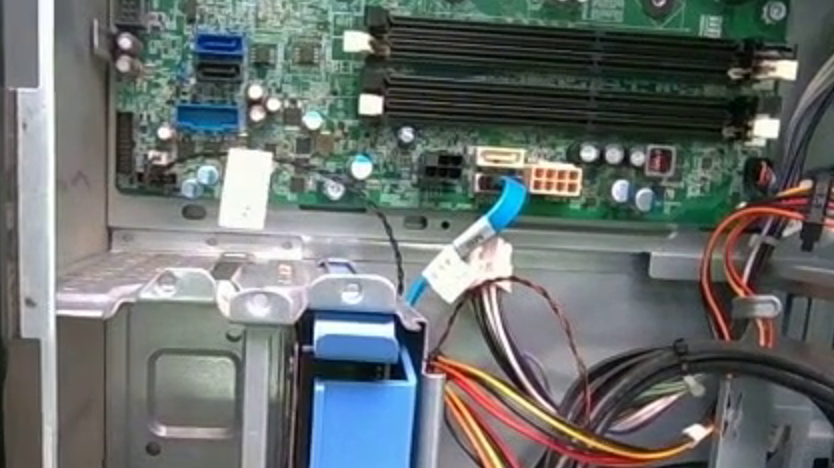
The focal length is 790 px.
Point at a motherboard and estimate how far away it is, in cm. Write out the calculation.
Location: (417, 17)
Opposite edges: (112, 9), (785, 34)
Size in pixels = sqrt((785 - 112)**2 + (34 - 9)**2) = 673 px
True size ~ 24.8 cm
Depth = focal length * true size / size in pixels = 790 * 24.8 / 673 = 29.1 cm
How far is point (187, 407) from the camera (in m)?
0.322
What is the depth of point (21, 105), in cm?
13.9
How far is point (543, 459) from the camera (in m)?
0.305
